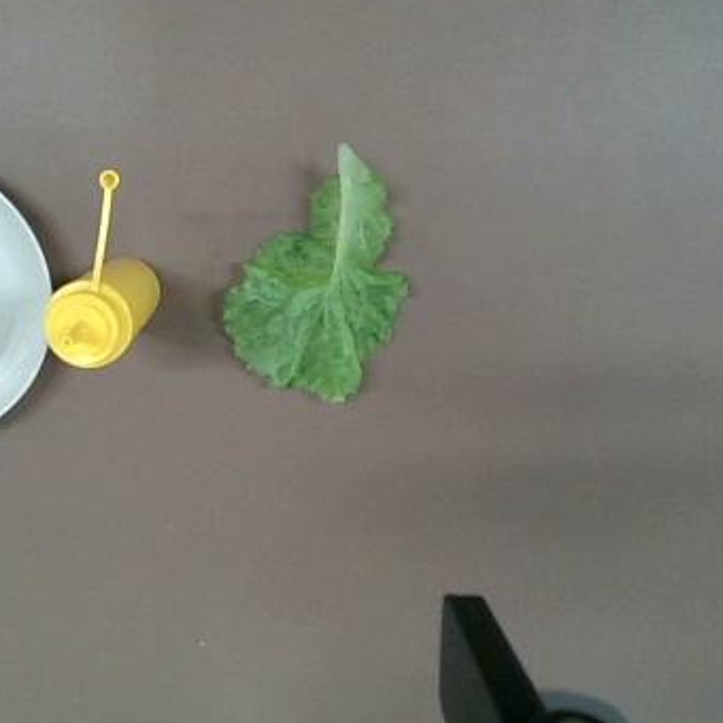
Input: In the camera image, the leaf is present on which side of the yellow squeeze bottle at (x=98, y=311): right or left?
Output: right
Input: Suppose the robot is aiming for the yellow squeeze bottle at (x=98, y=311) but is positioned above the leaf by mistake. To fix this, should it move right or left?
Output: left
